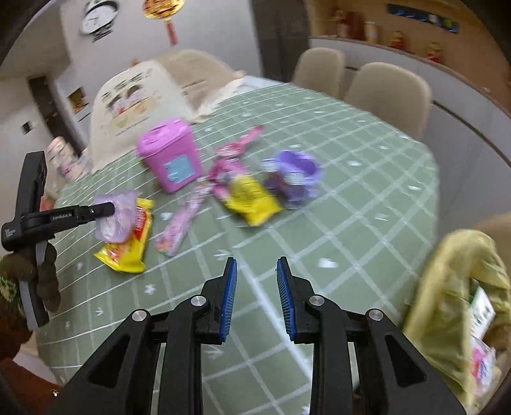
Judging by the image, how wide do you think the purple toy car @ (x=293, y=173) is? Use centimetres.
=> 7.2
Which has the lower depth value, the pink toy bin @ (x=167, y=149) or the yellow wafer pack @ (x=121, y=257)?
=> yellow wafer pack
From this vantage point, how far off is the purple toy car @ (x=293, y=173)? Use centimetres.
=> 21.6
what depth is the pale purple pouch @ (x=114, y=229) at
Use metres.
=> 0.205
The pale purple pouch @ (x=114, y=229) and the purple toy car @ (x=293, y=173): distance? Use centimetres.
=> 23.2
